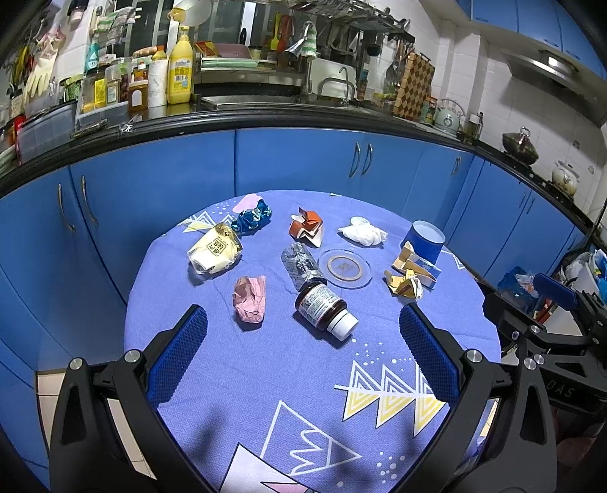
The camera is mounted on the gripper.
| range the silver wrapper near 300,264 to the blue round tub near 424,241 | 221 millimetres |
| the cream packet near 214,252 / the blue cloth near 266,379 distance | 182 millimetres |
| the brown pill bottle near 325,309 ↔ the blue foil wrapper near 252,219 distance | 211 millimetres |
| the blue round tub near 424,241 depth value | 366 millimetres |
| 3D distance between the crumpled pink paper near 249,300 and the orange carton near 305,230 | 170 millimetres |
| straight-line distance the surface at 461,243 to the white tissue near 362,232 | 1413 millimetres |
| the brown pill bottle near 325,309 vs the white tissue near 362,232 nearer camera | the brown pill bottle |
